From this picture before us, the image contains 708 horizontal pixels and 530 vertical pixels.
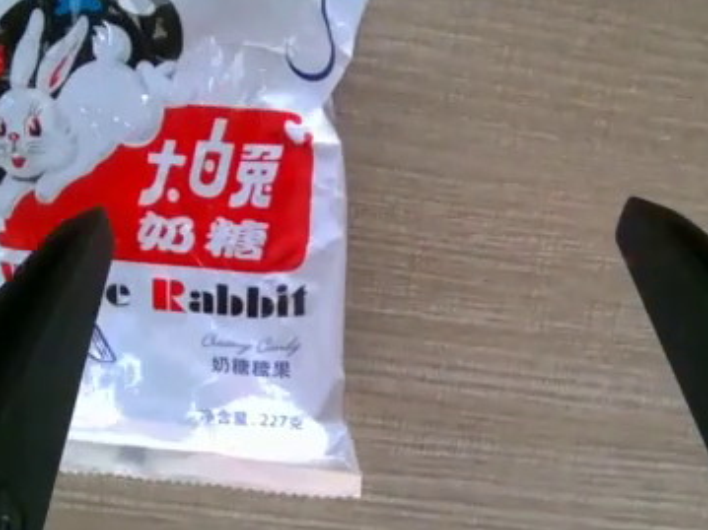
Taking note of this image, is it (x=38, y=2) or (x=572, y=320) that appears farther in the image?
(x=572, y=320)

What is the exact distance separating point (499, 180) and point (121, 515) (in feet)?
0.57

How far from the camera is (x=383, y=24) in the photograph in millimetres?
195

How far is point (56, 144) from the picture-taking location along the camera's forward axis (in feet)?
0.54

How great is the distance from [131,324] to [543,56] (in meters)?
0.15

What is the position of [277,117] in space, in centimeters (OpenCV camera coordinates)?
(-2.0, -3.7, 16.2)

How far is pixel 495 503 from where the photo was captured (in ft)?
0.75

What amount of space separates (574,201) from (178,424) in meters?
0.14

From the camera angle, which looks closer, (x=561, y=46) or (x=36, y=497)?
(x=36, y=497)

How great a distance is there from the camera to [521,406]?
22.2cm

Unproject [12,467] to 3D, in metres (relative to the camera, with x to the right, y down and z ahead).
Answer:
(-0.042, 0.025, 0.077)

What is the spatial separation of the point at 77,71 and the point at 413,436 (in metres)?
0.15

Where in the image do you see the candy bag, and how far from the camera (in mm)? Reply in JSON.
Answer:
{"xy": [146, 199], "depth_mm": 167}

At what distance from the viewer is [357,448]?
0.732 feet

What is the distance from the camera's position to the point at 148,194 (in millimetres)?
166

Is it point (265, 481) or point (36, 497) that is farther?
point (265, 481)

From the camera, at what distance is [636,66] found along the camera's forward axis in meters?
0.20

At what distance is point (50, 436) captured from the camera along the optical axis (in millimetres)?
89
